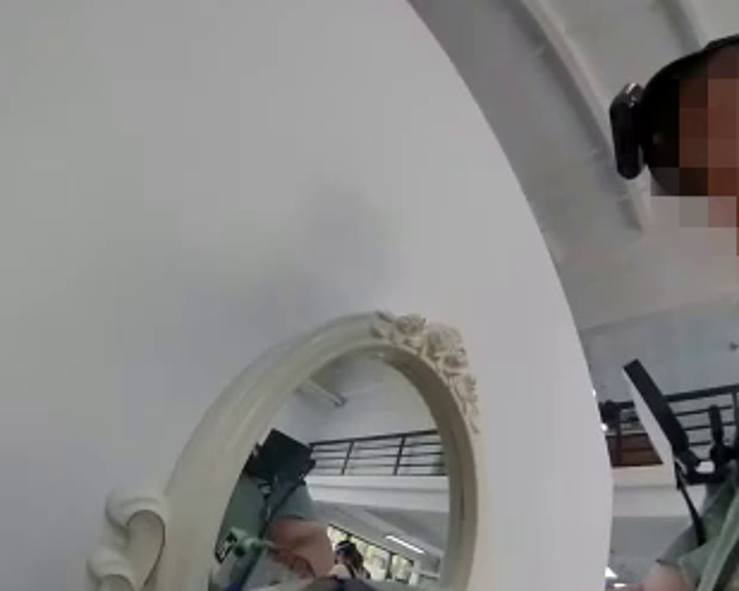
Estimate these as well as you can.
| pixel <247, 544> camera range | 12in. |
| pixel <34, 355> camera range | 10in. |
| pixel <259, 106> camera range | 23in. |
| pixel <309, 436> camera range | 17in. |
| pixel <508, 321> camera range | 40in. |
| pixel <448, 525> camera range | 22in. |
